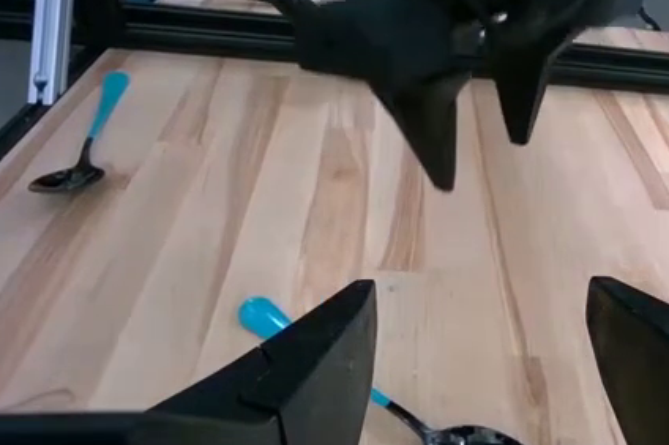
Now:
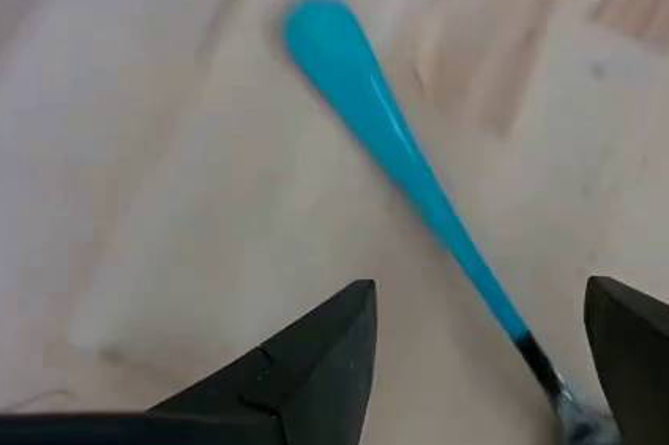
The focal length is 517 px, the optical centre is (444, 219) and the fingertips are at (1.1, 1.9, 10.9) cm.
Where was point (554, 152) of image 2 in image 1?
[382, 327]
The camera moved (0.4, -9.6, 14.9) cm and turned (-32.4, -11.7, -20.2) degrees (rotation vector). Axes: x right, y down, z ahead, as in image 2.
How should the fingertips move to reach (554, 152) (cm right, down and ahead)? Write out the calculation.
In image 1: (382, 327)
Lens distortion: small
Corrected for the turn = (382, 327) rotated by (32.4, 11.7, 20.2) degrees = (508, 20)
Parallax in y = 20 - 152 = -132 px
Pixels from centre = 20 - 219 = -199 px
Depth = (focal length × move down - pixels from centre × move ahead) / parallax = (517 × (-9.6) - (-199) × 14.9) / (-132) = (-4963.2 - (-2965.1)) / (-132) = -1998.1 / (-132) = 15.1 cm
Right of the camera = (x - centre x) × depth / focal length = (554 - 444) × 15.1 / 517 = 3.2 cm
Down from the camera = (y - centre y) × depth / focal length = (152 - 219) × 15.1 / 517 = -2.0 cm
From the fingertips = (right, down, depth) - fingertips = (3.2, -2.0, 15.1) - (1.1, 1.9, 10.9) = (2.1, -3.9, 4.2) cm
Between the fingers? no
